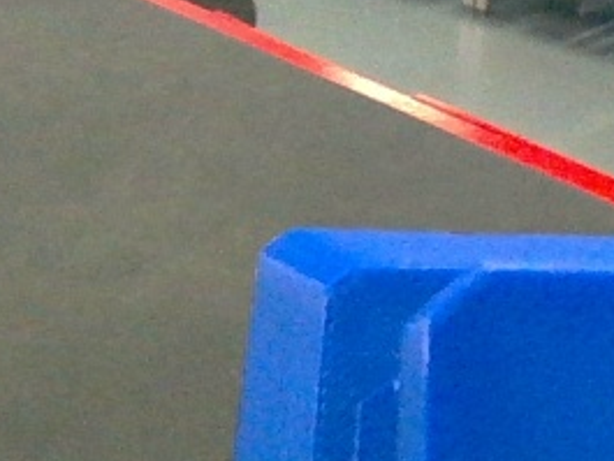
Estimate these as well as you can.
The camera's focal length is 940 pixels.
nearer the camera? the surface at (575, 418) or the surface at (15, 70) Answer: the surface at (575, 418)
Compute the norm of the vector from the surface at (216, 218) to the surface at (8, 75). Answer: 11.9 inches
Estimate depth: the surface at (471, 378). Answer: 2.5 inches
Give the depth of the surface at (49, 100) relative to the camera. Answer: 28.7 inches
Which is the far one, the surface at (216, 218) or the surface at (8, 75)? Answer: the surface at (8, 75)
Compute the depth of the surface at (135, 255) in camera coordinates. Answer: 20.9 inches
